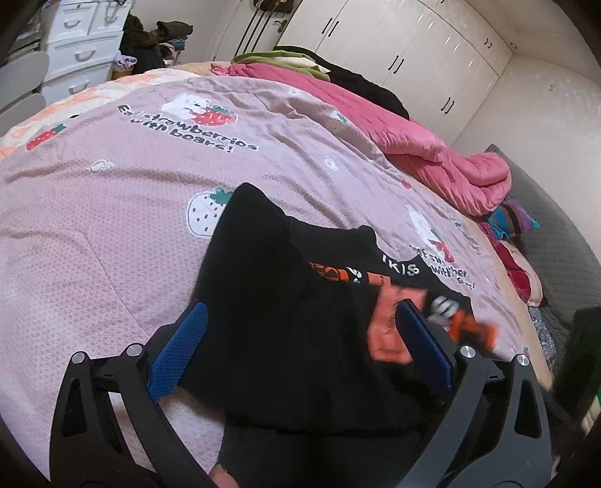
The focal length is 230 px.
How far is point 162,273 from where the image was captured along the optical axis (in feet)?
0.51

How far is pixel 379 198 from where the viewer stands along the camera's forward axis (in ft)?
1.54

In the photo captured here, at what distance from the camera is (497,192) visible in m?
1.11

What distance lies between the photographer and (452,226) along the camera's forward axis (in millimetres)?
652

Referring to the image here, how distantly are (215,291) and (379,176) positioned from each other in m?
0.54

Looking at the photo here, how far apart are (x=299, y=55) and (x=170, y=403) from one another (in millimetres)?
1241

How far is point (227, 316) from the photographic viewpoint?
14.7cm

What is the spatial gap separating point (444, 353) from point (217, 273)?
148mm

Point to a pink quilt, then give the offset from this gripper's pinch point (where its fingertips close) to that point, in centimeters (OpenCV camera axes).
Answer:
(432, 150), offset (58.1, -42.2, 71.4)

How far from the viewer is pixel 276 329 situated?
15.8 cm

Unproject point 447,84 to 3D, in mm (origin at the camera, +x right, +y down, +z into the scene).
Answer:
(1693, -1779, 1815)

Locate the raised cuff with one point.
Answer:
(470,330)

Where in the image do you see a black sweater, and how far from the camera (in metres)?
(293, 319), 0.170 metres

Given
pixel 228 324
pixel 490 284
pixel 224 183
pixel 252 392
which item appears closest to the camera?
pixel 252 392

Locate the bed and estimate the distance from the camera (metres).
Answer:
(113, 233), 0.151 metres

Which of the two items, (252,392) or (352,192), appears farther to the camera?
(352,192)

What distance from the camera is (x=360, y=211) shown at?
1.253ft

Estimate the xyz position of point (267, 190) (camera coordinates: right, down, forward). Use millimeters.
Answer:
(-43, -63, 292)

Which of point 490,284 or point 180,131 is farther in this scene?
point 490,284

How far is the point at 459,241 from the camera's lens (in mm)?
590

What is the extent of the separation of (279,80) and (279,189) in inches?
22.69
